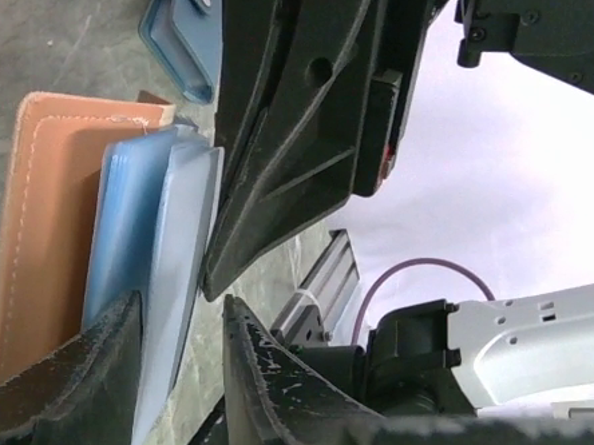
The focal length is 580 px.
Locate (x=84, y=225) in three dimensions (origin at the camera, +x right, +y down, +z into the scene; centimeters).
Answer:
(-5.1, 0.1, 13.3)

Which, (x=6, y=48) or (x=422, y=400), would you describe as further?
(x=422, y=400)

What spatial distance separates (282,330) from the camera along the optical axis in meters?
0.520

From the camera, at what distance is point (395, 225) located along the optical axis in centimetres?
73.8

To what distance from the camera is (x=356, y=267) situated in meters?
0.772

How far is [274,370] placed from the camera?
0.093 m

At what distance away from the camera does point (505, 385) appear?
1.364 ft

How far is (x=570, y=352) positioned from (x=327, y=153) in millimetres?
262

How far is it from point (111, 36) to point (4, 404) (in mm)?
319

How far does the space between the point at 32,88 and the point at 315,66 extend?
163mm

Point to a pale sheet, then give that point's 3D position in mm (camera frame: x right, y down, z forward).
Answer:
(185, 215), at (-33, -2, 165)

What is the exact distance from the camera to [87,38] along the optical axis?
325 mm

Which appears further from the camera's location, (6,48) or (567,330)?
(567,330)

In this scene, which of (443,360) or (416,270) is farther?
(416,270)

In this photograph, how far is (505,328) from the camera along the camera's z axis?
41.6 centimetres

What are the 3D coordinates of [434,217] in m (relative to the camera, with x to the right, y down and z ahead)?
(0.159, -0.006, 0.720)

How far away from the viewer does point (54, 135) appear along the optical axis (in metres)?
0.120

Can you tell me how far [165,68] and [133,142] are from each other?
28.7 cm
